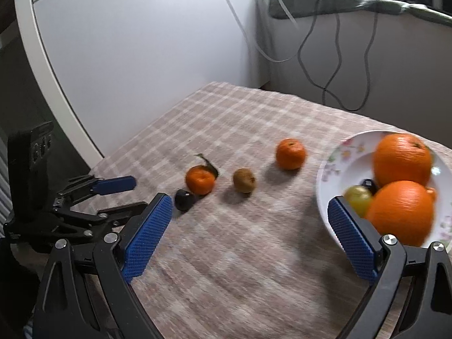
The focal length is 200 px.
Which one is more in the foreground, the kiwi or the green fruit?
the green fruit
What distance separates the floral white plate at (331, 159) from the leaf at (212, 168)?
5.6 in
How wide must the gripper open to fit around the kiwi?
1.1 in
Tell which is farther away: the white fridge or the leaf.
the white fridge
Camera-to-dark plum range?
8.7 in
